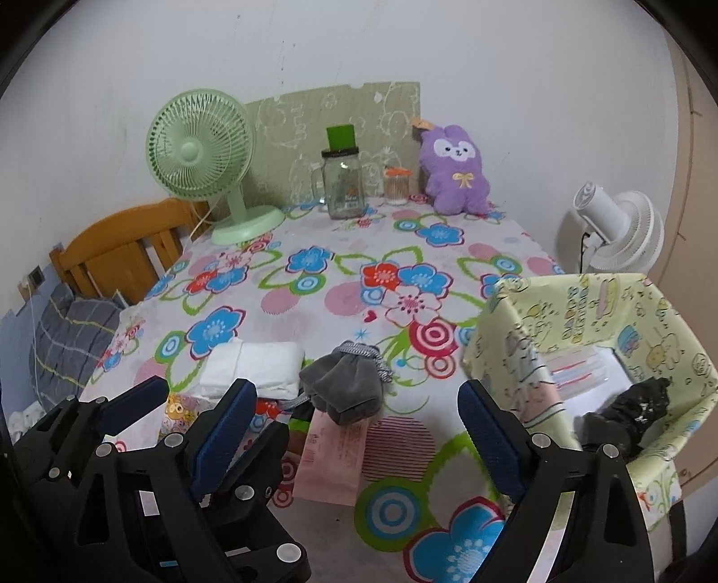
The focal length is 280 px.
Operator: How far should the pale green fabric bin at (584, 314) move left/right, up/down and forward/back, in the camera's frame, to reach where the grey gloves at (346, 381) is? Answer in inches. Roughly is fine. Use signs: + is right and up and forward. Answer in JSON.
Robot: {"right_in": -8, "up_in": -2, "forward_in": -1}
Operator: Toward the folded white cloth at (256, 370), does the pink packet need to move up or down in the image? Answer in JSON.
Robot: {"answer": "up"}
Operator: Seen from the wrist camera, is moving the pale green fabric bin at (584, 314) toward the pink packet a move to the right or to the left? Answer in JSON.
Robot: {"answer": "left"}
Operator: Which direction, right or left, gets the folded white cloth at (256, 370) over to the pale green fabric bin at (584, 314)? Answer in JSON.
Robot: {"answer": "right"}
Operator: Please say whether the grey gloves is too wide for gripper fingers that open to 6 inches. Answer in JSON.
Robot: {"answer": false}
